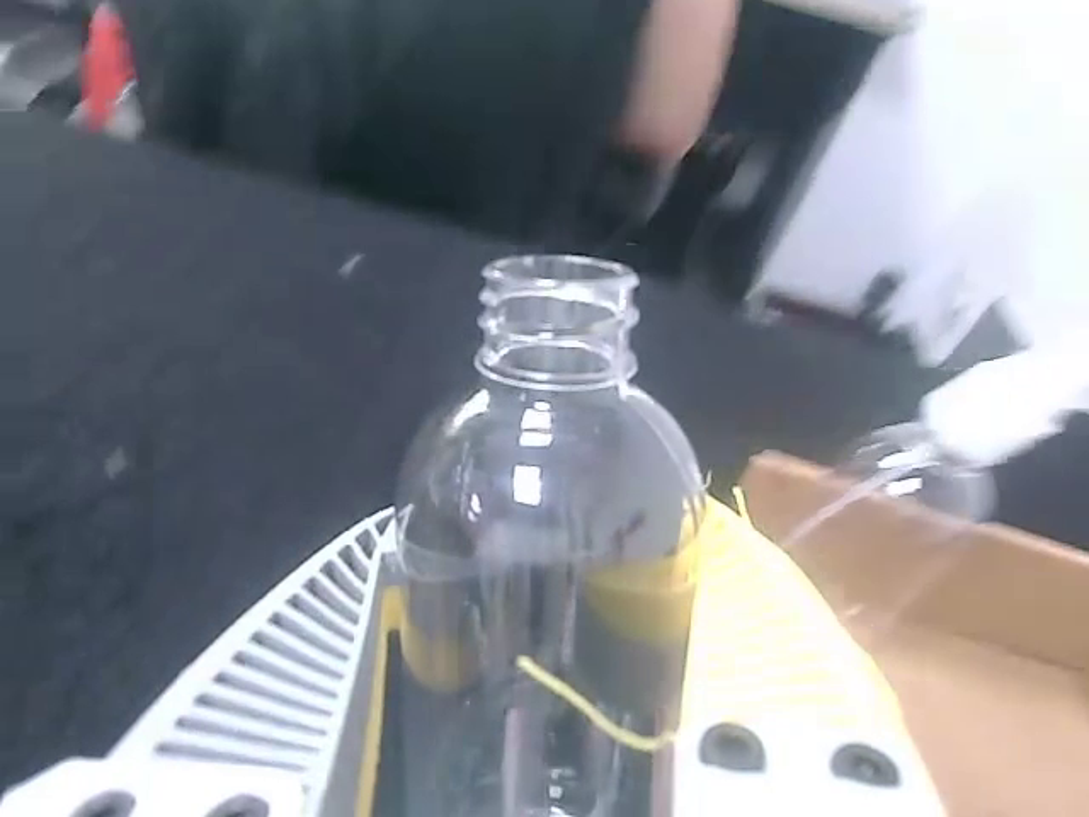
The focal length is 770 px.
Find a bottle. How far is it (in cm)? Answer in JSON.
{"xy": [550, 492], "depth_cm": 9.6}
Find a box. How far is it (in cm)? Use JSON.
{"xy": [984, 656], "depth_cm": 28.0}
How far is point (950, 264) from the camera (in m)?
1.558
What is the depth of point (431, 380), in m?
0.331
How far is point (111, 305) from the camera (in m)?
0.325
